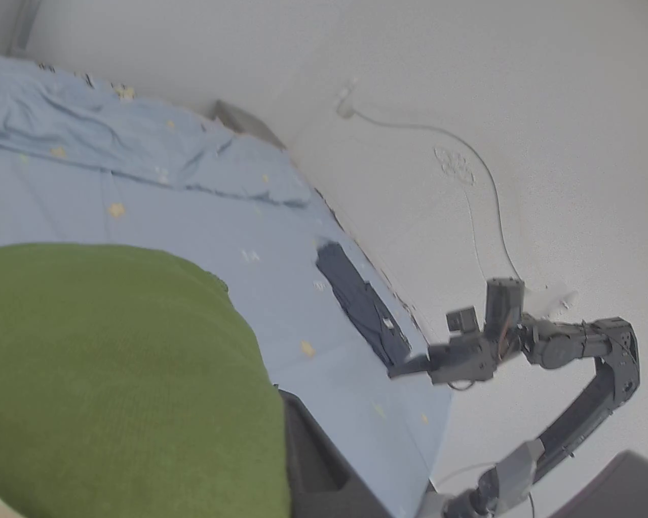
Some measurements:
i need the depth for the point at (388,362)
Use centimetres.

71.0 centimeters

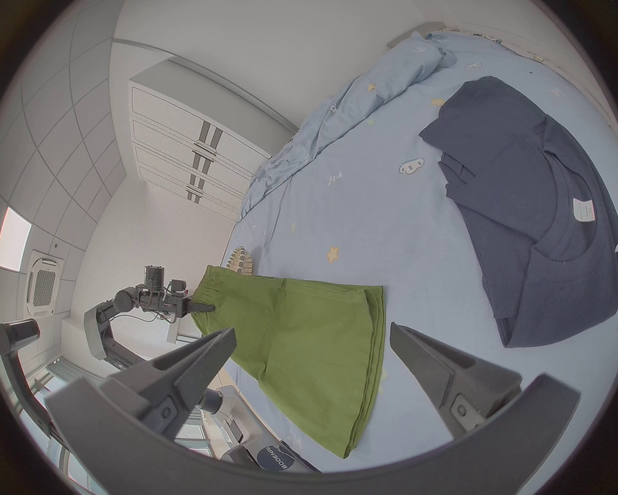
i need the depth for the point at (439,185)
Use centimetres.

21.3 centimeters

